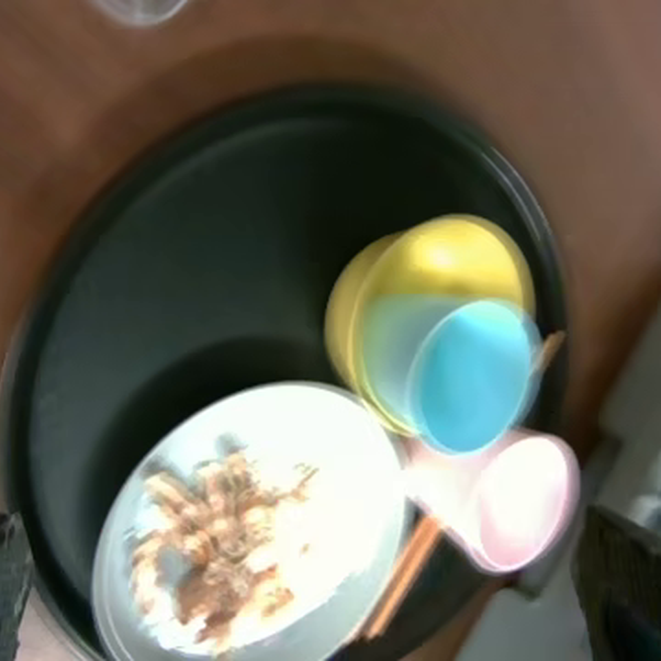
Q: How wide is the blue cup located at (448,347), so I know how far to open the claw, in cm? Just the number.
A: 8.7
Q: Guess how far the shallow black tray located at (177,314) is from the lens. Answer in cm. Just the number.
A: 30.0
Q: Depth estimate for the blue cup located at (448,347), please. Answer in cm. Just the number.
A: 30.3
